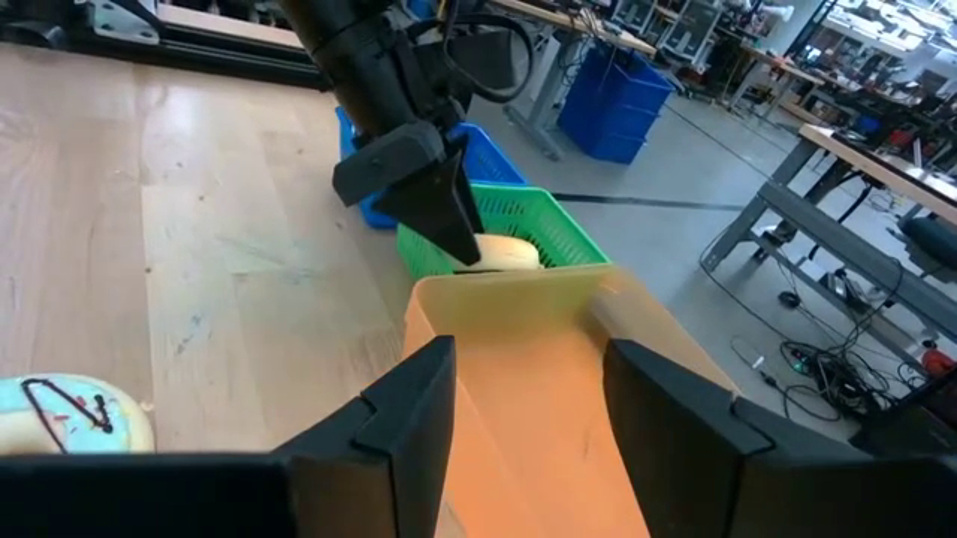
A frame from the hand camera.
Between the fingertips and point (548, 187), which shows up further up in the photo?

point (548, 187)

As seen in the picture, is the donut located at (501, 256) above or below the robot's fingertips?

above

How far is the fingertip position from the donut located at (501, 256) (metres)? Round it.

roughly 0.22 m

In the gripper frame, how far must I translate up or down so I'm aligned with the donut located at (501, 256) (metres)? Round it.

0.05 m down

